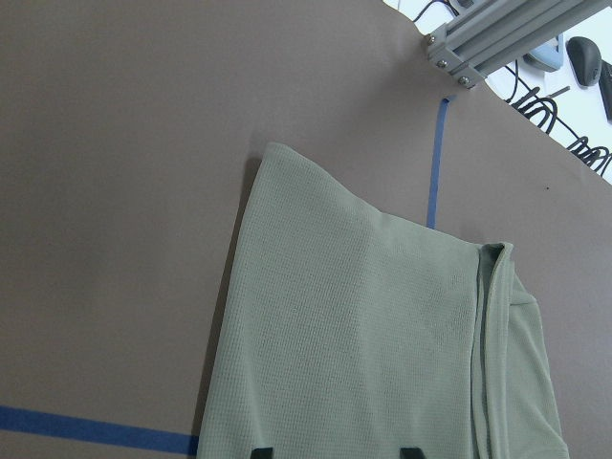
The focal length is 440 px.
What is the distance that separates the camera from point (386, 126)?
1.301 ft

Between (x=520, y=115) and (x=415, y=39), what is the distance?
0.586 feet

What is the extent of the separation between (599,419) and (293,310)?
1.326 ft

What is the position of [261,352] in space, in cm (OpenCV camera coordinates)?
(-2.8, 7.6, 28.1)

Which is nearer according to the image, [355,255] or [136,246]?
[136,246]

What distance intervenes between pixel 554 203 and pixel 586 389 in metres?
0.212

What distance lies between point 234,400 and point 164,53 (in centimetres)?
22.4

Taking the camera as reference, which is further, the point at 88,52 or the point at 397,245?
the point at 397,245

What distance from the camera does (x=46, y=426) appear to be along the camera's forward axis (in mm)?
214

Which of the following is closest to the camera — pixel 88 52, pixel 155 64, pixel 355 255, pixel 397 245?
pixel 88 52

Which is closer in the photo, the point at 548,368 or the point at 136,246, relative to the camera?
the point at 136,246

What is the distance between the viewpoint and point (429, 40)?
17.45 inches

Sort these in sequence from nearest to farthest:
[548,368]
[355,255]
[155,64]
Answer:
1. [155,64]
2. [355,255]
3. [548,368]

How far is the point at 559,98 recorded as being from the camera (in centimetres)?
82.4

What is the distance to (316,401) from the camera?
291 millimetres

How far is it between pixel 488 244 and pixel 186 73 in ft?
1.014

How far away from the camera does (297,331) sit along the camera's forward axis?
0.975 feet

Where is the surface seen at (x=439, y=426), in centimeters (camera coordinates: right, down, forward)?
(10.4, 15.2, 34.7)

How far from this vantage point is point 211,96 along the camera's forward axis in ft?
1.002

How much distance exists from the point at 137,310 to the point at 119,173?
0.263 feet

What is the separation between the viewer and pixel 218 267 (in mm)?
280

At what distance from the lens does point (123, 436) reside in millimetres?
231

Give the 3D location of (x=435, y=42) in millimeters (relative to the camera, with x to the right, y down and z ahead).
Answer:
(127, -187, 439)
